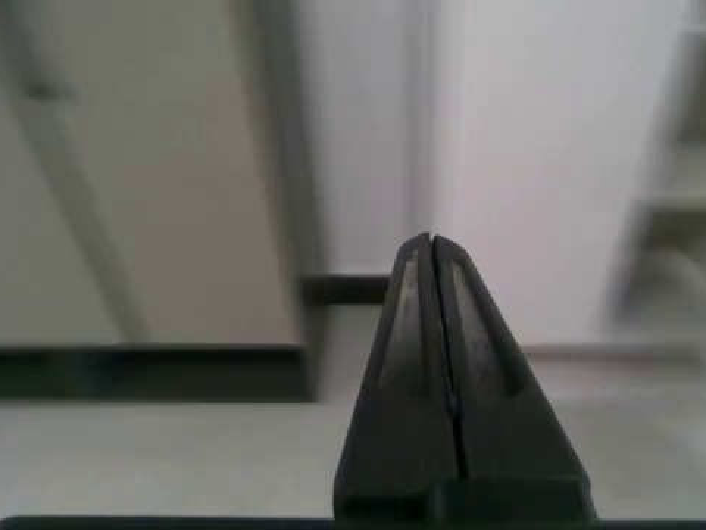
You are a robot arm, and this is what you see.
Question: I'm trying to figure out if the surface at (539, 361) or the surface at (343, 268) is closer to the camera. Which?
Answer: The surface at (539, 361).

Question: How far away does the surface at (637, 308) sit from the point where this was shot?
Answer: 60.7 cm.

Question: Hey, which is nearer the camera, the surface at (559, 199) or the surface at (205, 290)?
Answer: The surface at (559, 199).

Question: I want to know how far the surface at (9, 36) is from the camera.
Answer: 42.1 cm.

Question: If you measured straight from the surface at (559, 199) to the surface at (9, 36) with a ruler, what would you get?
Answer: 50.6 cm.

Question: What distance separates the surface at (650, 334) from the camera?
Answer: 57.3 cm.

